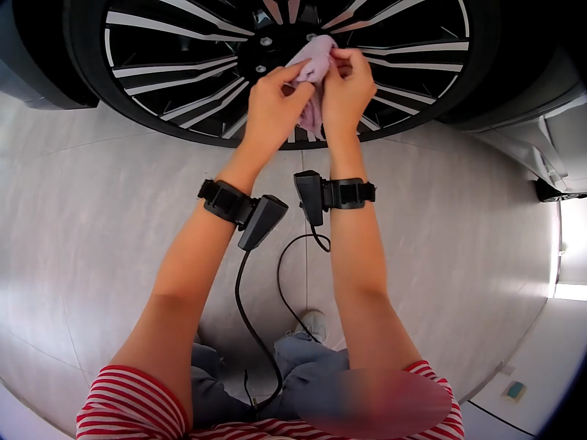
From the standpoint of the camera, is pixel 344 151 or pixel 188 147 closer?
pixel 344 151

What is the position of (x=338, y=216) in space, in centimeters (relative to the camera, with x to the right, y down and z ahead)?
(5.9, -0.4, 29.3)

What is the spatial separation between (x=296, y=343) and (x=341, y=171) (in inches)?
14.19

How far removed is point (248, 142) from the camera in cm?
23.0

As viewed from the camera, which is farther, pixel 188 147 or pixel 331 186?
pixel 188 147

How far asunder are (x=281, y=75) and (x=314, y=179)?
5.15 inches

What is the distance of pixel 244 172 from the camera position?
0.23 metres

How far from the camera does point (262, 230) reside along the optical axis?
257 millimetres

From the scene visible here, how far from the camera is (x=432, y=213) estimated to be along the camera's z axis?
723mm

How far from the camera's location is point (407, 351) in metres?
0.20

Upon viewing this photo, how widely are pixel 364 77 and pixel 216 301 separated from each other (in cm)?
56.6

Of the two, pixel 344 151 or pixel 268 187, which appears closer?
pixel 344 151

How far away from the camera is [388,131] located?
1.475ft

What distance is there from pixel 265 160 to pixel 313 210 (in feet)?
0.31

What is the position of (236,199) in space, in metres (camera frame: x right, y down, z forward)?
(-0.060, -0.022, 0.235)

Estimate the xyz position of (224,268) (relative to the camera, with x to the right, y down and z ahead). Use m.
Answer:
(-0.173, 0.123, 0.544)

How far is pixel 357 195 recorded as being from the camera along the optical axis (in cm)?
25.9

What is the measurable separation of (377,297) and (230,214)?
0.20 meters

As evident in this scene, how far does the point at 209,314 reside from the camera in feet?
1.72

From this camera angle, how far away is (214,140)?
0.45 m

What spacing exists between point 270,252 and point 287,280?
8.7 centimetres
